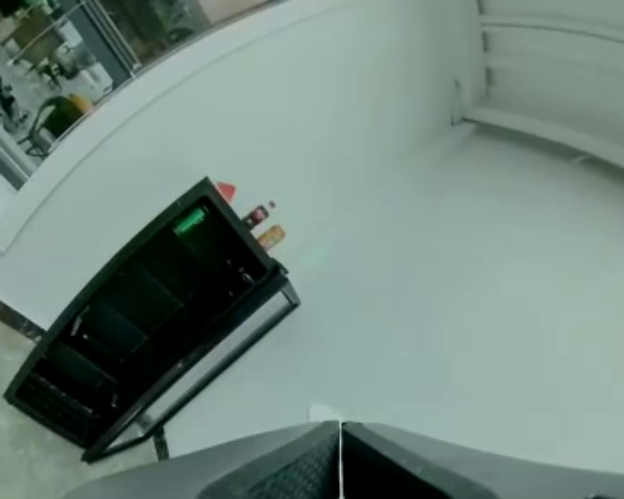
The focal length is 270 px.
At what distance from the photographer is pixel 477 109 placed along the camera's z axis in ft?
5.021

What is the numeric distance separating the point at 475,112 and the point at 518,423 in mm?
1819

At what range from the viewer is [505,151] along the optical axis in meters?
1.370

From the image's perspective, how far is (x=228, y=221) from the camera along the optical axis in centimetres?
74.7

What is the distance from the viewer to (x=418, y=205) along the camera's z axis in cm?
129.9

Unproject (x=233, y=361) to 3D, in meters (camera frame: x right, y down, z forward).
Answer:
(-0.338, 0.464, 1.046)

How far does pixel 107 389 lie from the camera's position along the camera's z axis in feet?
2.603

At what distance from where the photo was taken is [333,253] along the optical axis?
4.188ft

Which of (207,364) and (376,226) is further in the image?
(376,226)

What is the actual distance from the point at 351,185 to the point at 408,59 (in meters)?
0.742

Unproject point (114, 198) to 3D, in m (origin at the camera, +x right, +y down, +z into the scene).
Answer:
(-0.679, -0.199, 0.834)

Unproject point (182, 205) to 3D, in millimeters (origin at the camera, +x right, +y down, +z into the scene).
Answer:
(-342, -124, 687)

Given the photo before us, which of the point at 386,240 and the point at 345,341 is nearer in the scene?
the point at 345,341

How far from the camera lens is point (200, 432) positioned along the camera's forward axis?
2.944 ft

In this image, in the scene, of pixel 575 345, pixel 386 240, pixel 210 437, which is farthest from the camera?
pixel 386 240

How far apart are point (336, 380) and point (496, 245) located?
85.8cm

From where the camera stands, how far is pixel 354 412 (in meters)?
0.763

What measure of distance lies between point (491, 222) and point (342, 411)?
102.4 cm

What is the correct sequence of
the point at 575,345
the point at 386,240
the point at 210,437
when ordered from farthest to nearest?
the point at 386,240
the point at 210,437
the point at 575,345

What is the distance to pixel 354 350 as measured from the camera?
91.6 cm

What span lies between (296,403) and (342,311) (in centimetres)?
40.3

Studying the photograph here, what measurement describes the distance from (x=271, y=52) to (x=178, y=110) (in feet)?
1.313

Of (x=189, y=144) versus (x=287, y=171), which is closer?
(x=189, y=144)
